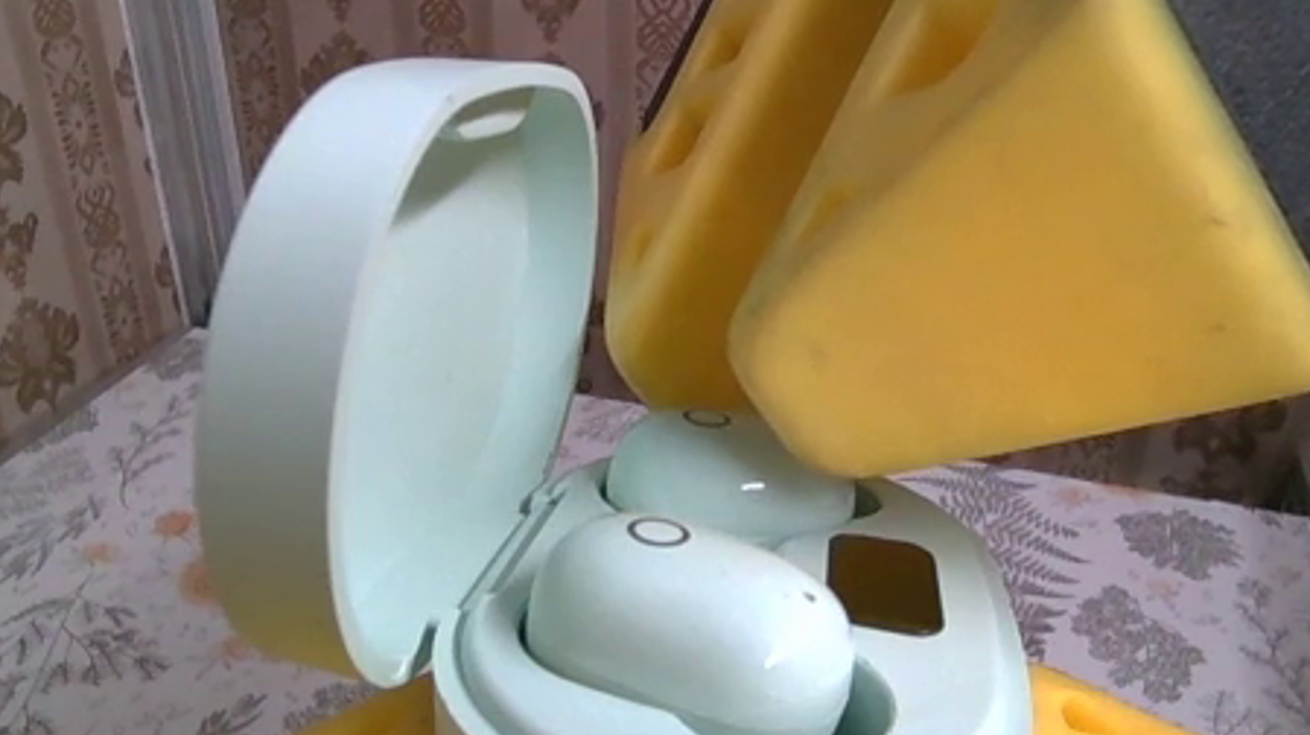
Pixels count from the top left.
The longest measurement of the seated earbud at column 657, row 611 is around 2.3 centimetres.
A grasp on the seated earbud at column 657, row 611 requires a jaw opening of about 1.3 centimetres.
In this image, the depth of the lid is roughly 9.8 centimetres.
